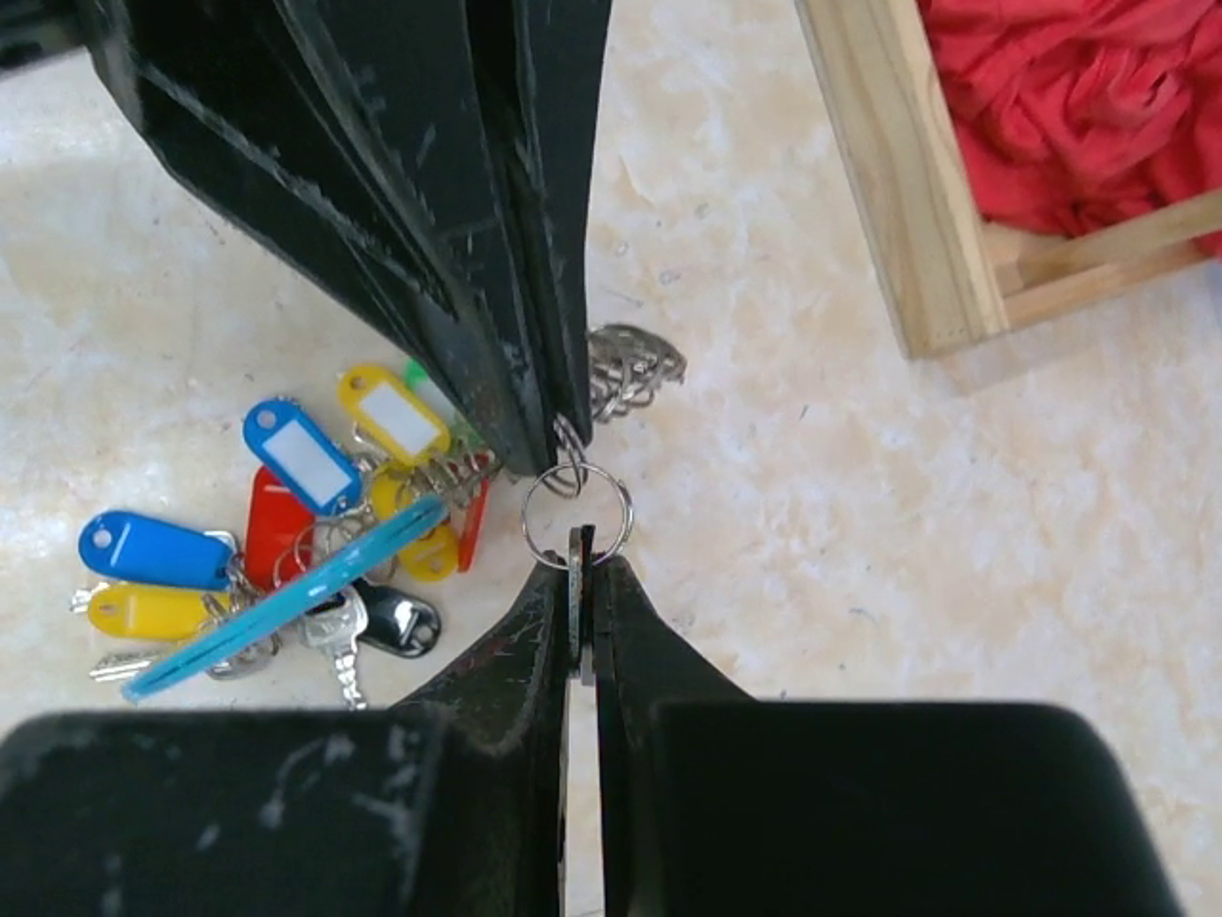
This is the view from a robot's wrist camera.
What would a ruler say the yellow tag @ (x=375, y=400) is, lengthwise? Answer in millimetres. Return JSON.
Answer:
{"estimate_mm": 42}
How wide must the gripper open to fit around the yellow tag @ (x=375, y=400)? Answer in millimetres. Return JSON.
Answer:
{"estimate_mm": 21}
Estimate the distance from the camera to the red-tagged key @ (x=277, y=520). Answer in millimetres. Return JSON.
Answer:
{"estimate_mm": 265}
